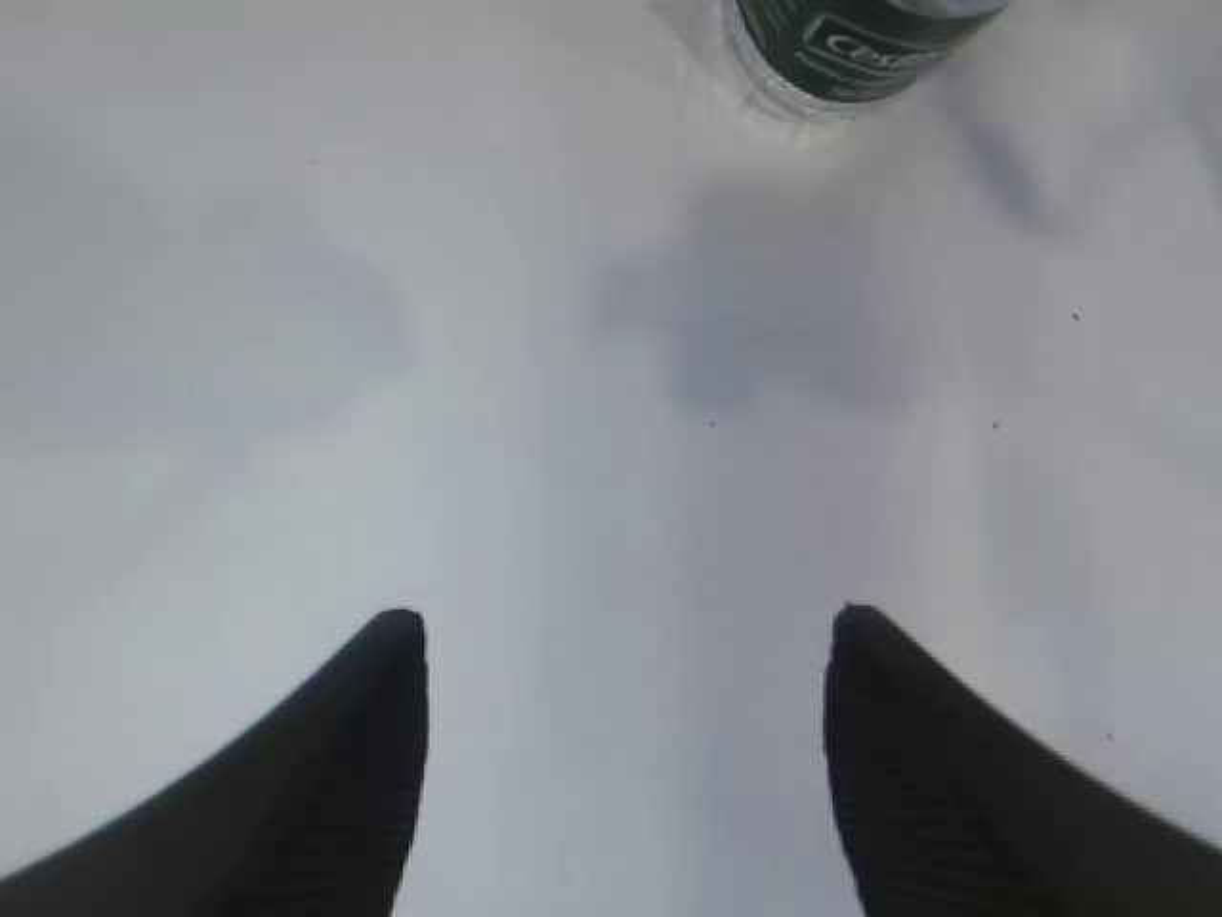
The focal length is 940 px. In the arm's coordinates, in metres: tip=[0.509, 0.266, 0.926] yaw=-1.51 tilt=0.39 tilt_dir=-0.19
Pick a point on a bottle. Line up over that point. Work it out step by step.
Bottle: at (821, 58)
Where the gripper would land: (567, 543)
Offset right in the image ≈ 0.055 m
Offset up in the image ≈ 0.120 m
Image right, in the arm's axes = (cos(yaw), sin(yaw)) = (cos(-1.51), sin(-1.51)) = (0.061, -0.998)
Image up, in the arm's axes = (-sin(yaw), cos(yaw)) = (0.998, 0.061)
Move = offset right × image right + offset up × image up = 0.055 × (0.061, -0.998) + 0.120 × (0.998, 0.061) = (0.123, -0.048) m
New position = tip + move = (0.509, 0.266) + (0.123, -0.048) = (0.632, 0.218) m
Distance to move = √(0.123² + (-0.048)²) = 0.132 m
Already lined up (within 0.02 m)? 0.132 ≥ 0.02, so no
